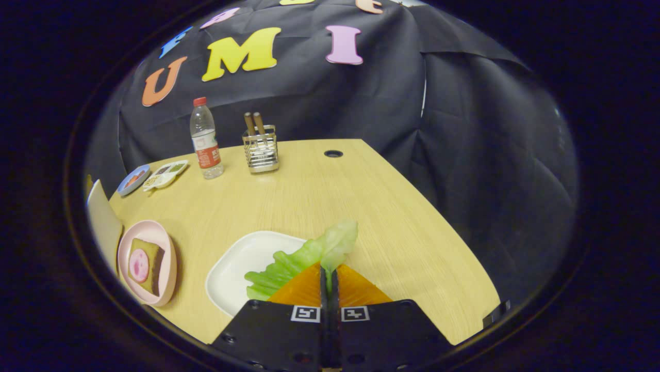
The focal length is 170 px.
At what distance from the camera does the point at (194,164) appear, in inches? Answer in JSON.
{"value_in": 16.6}

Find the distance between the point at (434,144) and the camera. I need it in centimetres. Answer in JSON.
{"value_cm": 63.5}

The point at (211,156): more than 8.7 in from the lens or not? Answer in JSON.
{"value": true}

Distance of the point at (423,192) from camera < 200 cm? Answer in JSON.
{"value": true}

